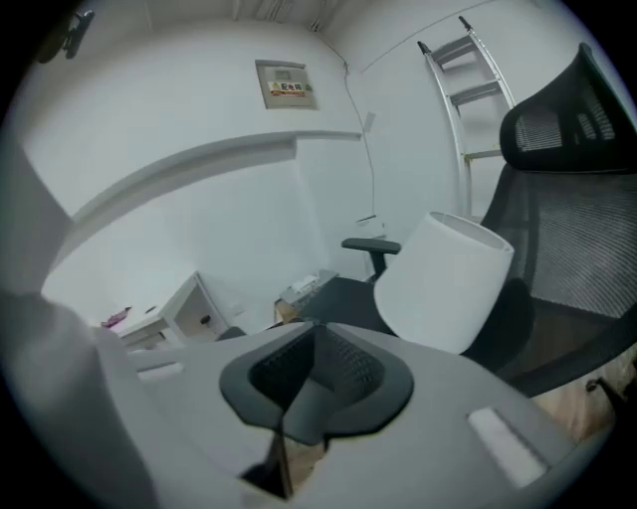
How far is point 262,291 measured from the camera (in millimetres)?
1061

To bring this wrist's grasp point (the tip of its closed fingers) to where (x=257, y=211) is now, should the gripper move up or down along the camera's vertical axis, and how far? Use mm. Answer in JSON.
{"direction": "up", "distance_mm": 325}

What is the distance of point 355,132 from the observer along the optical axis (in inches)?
42.70

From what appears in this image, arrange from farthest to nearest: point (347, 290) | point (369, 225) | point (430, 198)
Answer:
point (369, 225) → point (430, 198) → point (347, 290)

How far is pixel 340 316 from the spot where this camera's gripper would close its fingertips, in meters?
0.42

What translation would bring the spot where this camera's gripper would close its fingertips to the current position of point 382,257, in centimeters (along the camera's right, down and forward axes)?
(24.0, -2.5, 44.5)

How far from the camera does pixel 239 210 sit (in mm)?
901

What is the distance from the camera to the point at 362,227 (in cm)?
130.9

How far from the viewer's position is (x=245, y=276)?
3.245 ft

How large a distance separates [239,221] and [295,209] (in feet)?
1.34

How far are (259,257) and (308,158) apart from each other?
2.711 feet

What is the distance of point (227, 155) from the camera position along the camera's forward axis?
0.79 metres

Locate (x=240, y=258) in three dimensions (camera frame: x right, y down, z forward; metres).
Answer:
(-0.563, 0.057, 0.955)

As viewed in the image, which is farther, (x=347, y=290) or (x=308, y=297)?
(x=308, y=297)

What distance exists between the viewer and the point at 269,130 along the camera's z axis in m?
0.77

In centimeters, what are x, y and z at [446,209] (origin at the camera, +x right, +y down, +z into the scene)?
(88.0, -29.5, 85.9)

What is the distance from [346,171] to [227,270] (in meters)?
1.21

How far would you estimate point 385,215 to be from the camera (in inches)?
50.79

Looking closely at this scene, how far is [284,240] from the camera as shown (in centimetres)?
108.6

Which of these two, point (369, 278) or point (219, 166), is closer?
point (219, 166)

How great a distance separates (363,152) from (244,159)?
1.01 m

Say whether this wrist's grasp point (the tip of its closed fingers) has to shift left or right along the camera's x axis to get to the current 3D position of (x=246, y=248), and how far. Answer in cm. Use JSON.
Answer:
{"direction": "left", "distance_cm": 51.5}

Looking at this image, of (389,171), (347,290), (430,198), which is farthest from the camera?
(389,171)

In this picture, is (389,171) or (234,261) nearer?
(234,261)

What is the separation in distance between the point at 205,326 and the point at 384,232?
1727mm

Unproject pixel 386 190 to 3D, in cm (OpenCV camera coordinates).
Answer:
(56.2, -52.7, 119.1)

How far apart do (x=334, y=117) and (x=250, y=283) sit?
145.7 centimetres
